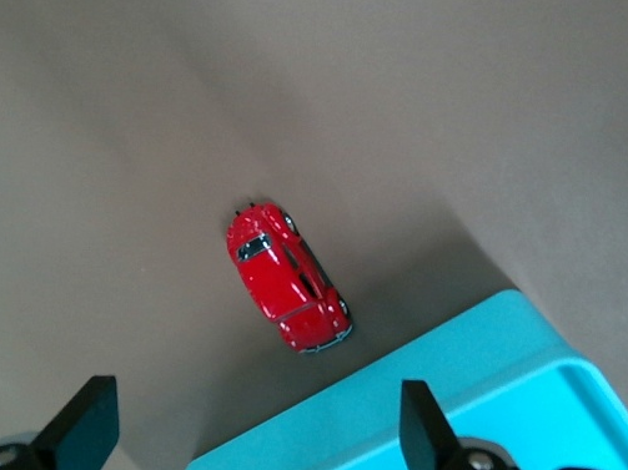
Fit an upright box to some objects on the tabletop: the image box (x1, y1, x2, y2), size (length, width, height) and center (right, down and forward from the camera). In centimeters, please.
red toy car: [226, 202, 352, 353], [10.5, 4.6, 1.6], [-1.7, 2.9, 31.5] cm

